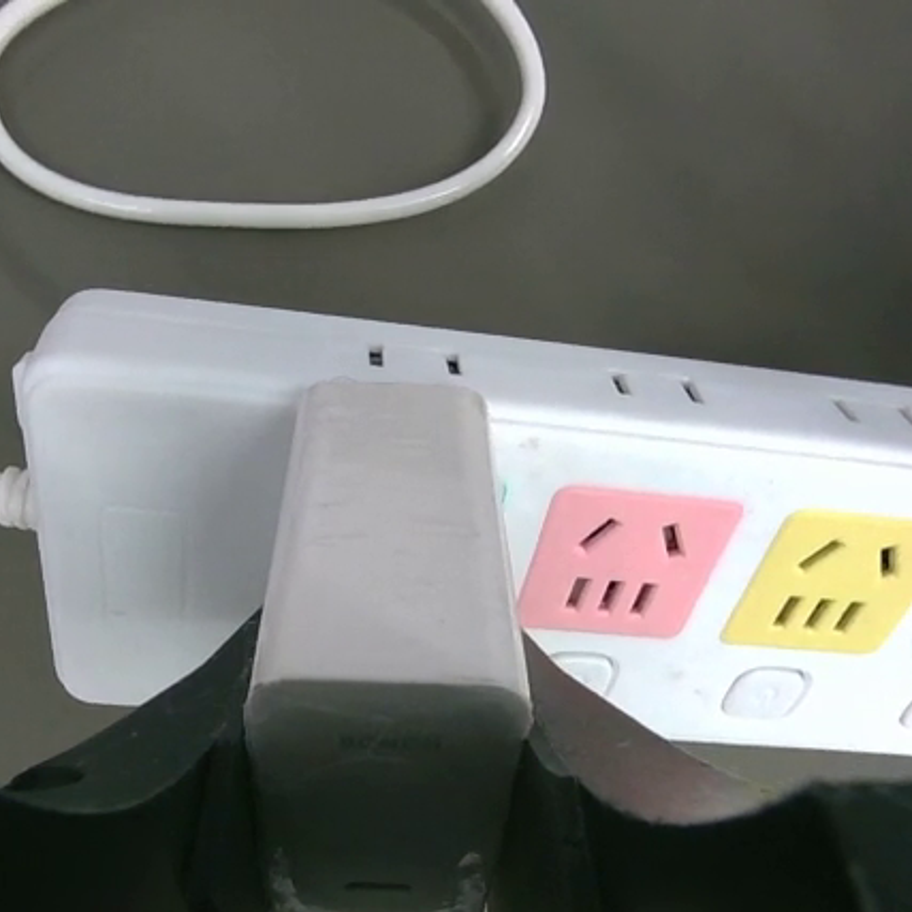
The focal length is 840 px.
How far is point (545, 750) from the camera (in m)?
0.084
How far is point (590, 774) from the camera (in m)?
0.075
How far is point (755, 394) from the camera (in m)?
0.143
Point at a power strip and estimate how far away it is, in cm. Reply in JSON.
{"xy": [144, 505], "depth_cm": 13.9}
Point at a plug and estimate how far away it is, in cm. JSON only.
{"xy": [389, 558], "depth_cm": 10.0}
